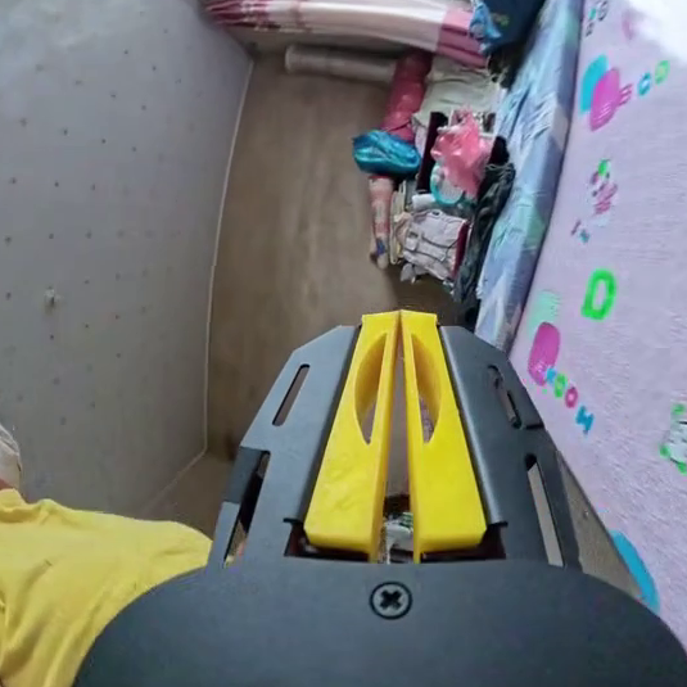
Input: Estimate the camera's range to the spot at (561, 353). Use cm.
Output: 57.0 cm
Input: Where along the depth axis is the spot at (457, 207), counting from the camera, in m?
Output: 1.653 m
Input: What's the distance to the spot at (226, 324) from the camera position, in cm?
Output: 317.9 cm
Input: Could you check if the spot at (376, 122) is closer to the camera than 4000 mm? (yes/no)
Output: Yes
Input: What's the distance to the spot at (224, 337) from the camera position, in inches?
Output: 126.7 in
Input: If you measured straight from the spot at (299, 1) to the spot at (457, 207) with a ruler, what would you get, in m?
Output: 1.665 m
